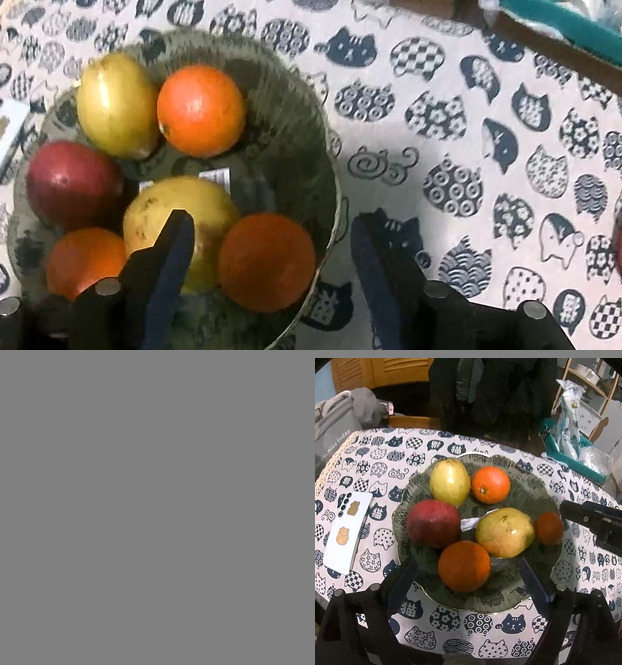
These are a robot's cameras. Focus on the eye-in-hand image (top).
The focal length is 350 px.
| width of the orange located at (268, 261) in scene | 4.5 centimeters |
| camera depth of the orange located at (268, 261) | 14.7 centimeters |
